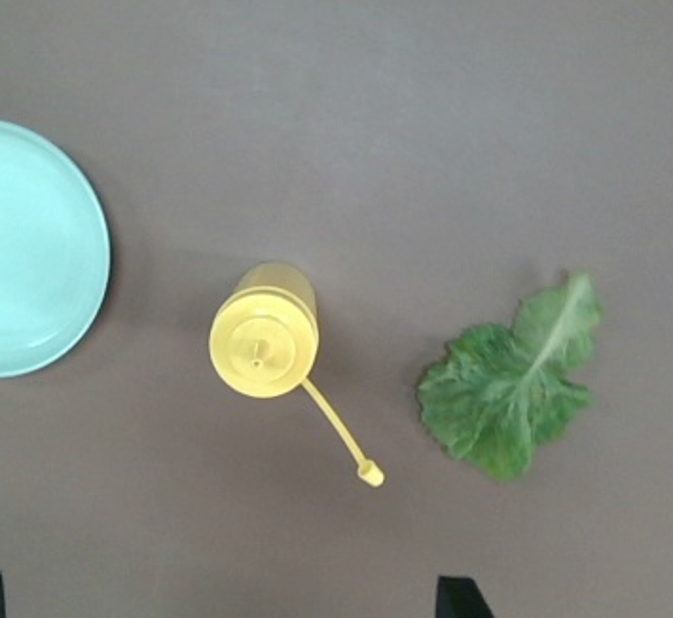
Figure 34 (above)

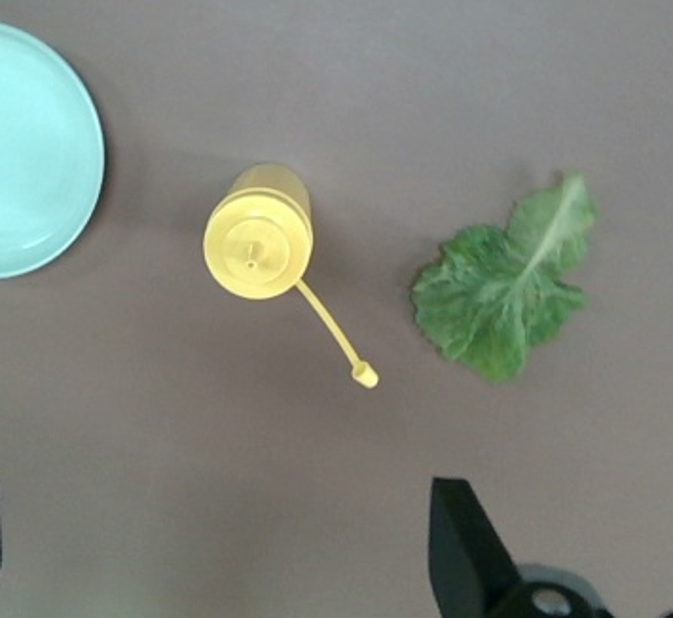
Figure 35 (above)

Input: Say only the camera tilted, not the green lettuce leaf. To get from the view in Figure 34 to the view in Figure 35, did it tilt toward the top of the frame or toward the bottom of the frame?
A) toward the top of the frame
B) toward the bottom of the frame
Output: B
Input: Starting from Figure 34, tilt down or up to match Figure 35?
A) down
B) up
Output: A
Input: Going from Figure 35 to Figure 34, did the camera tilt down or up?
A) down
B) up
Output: B
